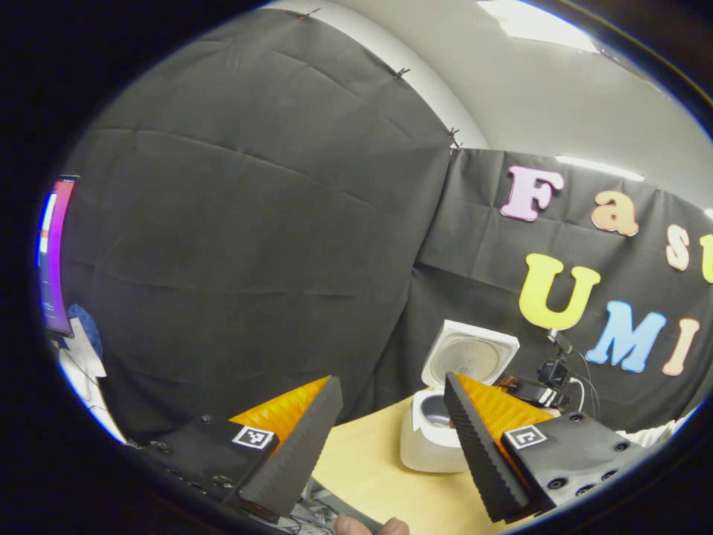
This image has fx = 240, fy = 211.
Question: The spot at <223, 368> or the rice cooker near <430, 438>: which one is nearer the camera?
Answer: It looks like the rice cooker near <430, 438> is nearer.

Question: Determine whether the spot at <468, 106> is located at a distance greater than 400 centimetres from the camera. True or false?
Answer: false

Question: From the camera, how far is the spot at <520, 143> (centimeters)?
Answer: The camera is 227.3 centimetres from the spot at <520, 143>.

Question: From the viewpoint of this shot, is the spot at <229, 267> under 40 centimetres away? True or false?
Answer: false

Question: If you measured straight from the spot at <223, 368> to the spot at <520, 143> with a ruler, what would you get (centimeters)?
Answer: Somewhere around 390.0 centimetres.

